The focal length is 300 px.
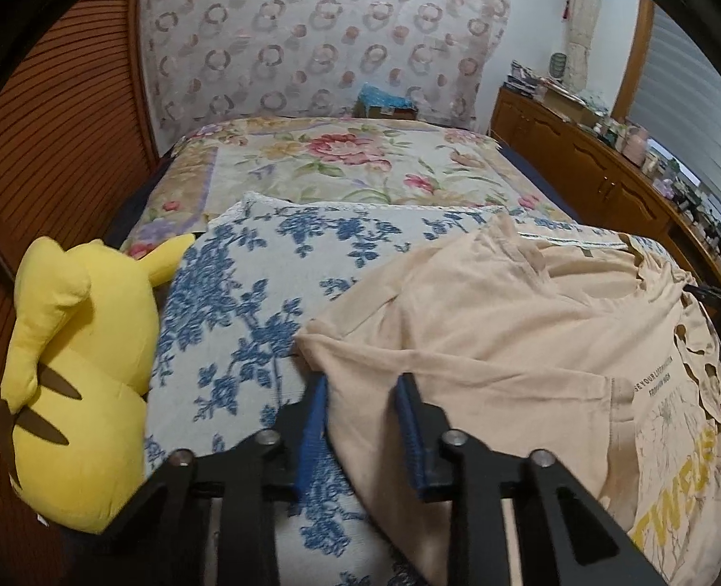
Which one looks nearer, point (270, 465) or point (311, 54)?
point (270, 465)

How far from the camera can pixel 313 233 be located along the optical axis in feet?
0.628

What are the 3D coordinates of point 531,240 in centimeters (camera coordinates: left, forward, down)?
(-13.0, 19.6, -4.1)

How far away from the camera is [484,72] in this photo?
151.7 centimetres

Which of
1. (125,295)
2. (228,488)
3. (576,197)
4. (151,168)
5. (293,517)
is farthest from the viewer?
(576,197)

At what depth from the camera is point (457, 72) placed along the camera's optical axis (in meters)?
1.483

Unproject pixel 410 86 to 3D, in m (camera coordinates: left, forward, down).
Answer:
(-0.323, 1.570, -1.358)

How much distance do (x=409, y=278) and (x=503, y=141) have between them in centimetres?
223.8

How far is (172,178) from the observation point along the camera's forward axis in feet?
2.112

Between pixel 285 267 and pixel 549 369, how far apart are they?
16.0cm

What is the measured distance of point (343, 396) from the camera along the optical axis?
11.6 centimetres

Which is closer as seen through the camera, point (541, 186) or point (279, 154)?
point (279, 154)

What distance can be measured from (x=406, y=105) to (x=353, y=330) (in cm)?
188.9

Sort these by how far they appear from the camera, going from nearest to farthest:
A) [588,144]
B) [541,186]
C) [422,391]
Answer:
[422,391]
[541,186]
[588,144]

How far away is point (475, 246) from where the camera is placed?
18.4cm

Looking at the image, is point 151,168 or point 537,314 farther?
point 151,168

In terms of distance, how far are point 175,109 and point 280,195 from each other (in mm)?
1488

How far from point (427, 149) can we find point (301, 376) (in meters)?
1.081

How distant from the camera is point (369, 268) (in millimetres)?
175

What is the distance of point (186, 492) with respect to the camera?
0.162 ft

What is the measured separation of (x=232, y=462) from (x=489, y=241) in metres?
0.191

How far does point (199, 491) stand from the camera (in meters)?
0.055

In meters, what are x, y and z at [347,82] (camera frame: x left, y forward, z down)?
(0.088, 1.501, -1.325)
